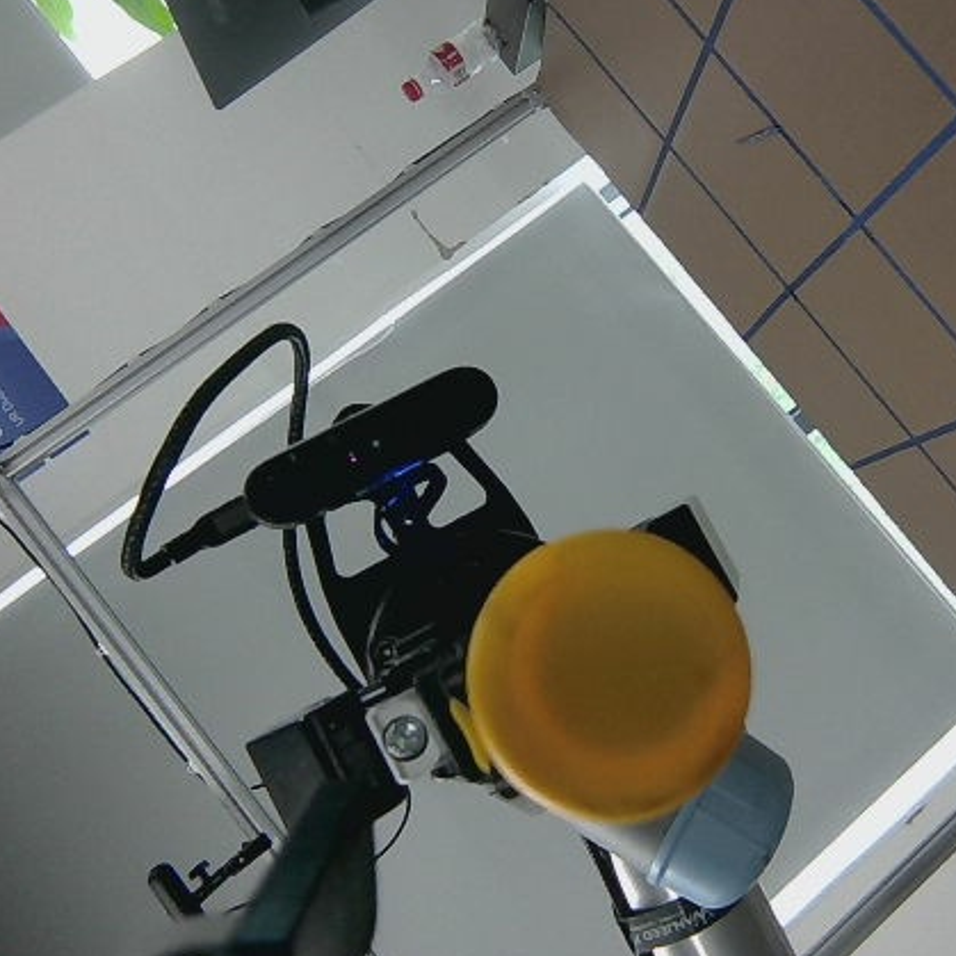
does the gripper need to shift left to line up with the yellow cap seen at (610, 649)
Yes.
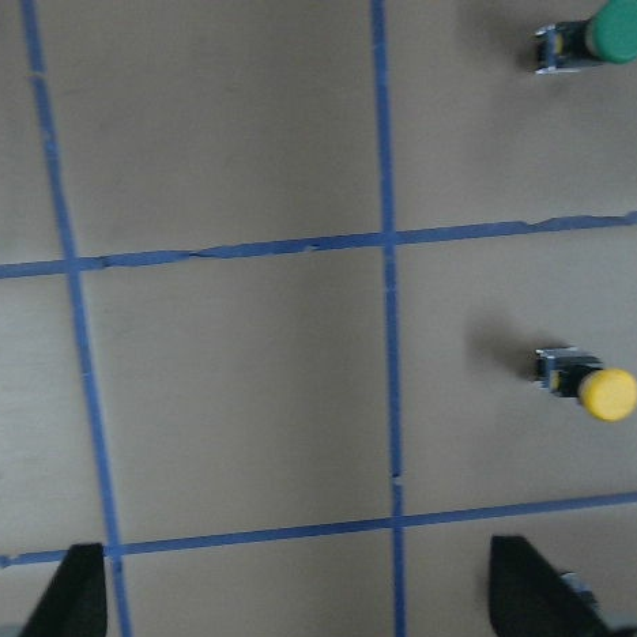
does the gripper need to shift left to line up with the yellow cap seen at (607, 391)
No.
